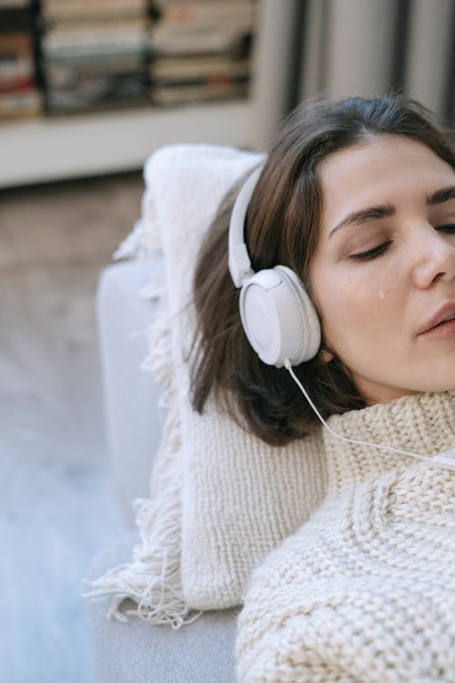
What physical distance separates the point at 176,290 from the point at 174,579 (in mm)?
443

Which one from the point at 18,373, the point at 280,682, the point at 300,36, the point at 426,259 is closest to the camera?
the point at 280,682

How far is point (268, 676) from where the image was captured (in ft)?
2.58

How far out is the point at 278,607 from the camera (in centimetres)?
86

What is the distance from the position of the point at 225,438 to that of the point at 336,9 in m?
1.56

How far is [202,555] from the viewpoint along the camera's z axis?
1.08m

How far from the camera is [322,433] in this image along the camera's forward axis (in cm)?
115

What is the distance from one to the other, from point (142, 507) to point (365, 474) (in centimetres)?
33

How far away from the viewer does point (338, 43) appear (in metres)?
2.32

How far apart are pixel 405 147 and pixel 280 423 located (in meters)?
0.39

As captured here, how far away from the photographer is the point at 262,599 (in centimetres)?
89

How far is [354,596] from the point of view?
0.80 meters

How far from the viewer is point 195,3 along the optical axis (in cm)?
286

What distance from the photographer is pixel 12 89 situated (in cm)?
281

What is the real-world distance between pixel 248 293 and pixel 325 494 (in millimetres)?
292

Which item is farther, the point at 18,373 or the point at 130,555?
the point at 18,373

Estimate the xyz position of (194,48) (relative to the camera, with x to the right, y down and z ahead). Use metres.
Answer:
(-0.11, -0.99, 2.92)

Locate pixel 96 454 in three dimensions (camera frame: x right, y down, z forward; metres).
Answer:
(-0.29, 0.25, 1.89)

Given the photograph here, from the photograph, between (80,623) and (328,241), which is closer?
(328,241)

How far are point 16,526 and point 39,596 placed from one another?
19 centimetres

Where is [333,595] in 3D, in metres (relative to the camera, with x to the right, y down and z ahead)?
(0.10, 0.24, 0.82)

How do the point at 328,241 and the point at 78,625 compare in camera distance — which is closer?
the point at 328,241

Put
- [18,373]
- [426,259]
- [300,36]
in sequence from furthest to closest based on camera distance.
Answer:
[300,36]
[18,373]
[426,259]
